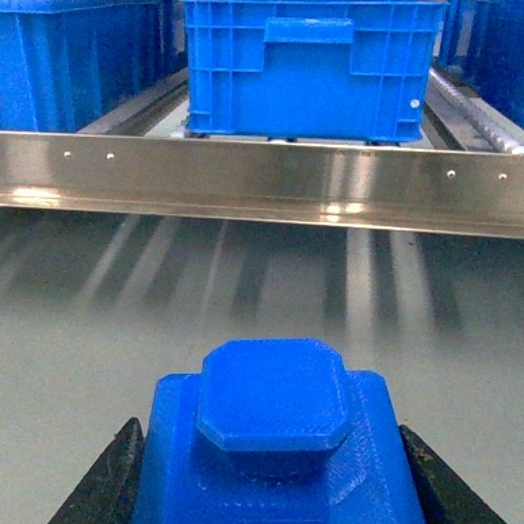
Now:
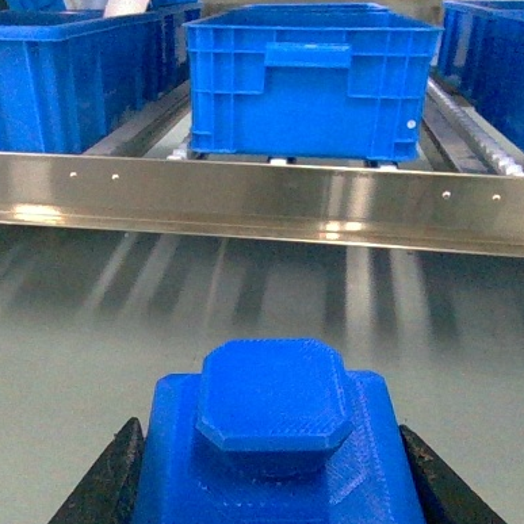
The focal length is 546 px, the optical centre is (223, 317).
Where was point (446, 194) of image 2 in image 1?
[450, 173]
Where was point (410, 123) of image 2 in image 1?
[414, 103]
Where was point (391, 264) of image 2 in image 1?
[392, 254]
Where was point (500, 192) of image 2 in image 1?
[506, 171]
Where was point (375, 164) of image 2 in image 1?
[377, 144]
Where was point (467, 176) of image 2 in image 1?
[473, 154]
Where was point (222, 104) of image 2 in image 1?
[221, 83]
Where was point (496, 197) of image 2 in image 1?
[502, 176]
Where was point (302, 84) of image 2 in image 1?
[303, 61]
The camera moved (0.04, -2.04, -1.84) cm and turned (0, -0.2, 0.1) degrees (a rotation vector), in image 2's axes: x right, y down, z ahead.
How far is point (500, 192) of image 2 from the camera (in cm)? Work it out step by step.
Same point in image 1: (506, 171)
Lens distortion: small
Corrected for the turn = (506, 171) rotated by (0, 0.2, -0.1) degrees = (508, 170)
Shift in y = 170 - 192 = -22 px
Pixels from centre = 170 - 317 = -147 px
Depth = (focal length · move down - pixels from centre · move ahead) / shift = (546 · (-2.04) - (-147) · (-1.84)) / (-22) = (-1113.84 - 270.48) / (-22) = -1384.32 / (-22) = 62.9 cm
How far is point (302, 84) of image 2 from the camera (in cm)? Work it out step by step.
Same point in image 1: (303, 61)
Lens distortion: small
Corrected for the turn = (303, 61) rotated by (0, 0.2, -0.1) degrees = (305, 61)
Shift in y = 61 - 84 = -23 px
Pixels from centre = 61 - 317 = -256 px
Depth = (focal length · move down - pixels from centre · move ahead) / shift = (546 · (-2.04) - (-256) · (-1.84)) / (-23) = (-1113.84 - 471.04) / (-23) = -1584.88 / (-23) = 68.9 cm
